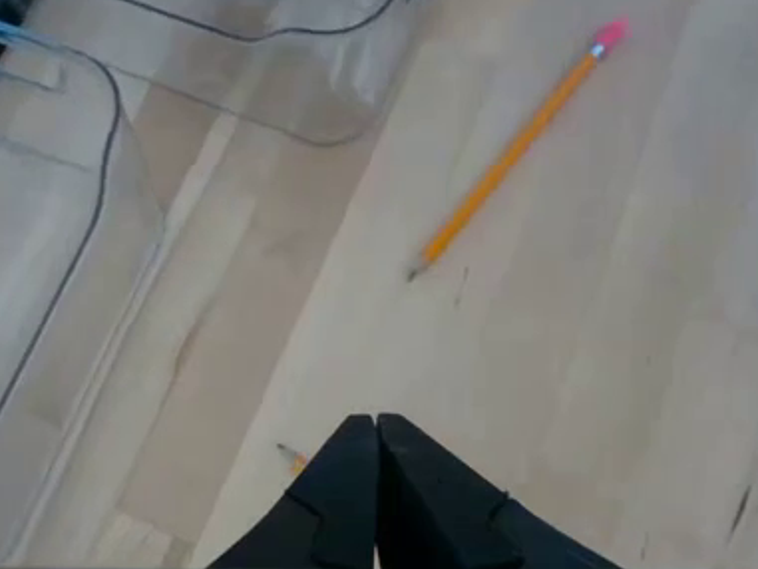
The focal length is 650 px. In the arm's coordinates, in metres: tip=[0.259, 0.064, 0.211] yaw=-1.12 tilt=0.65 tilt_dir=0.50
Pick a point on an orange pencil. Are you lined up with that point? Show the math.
Orange pencil: at (613, 32)
Going straight down, the gripper lands at: (356, 509)
Error right in the picture: about 0.158 m
Error up in the picture: about 0.270 m
Picture right, in the arm's axes = (cos(yaw), sin(yaw)) = (cos(-1.12), sin(-1.12)) = (0.436, -0.900)
Picture up, in the arm's axes = (-sin(yaw), cos(yaw)) = (0.900, 0.436)
Move = error right * picture right + error up * picture up = 0.158 * (0.436, -0.900) + 0.270 * (0.900, 0.436) = (0.312, -0.024) m
New position = tip + move = (0.259, 0.064) + (0.312, -0.024) = (0.571, 0.040) m
Length of the move = sqrt(0.312^2 + (-0.024)^2) = 0.313 m
Lined up (within 0.02 m)? 0.313 >= 0.02, so no
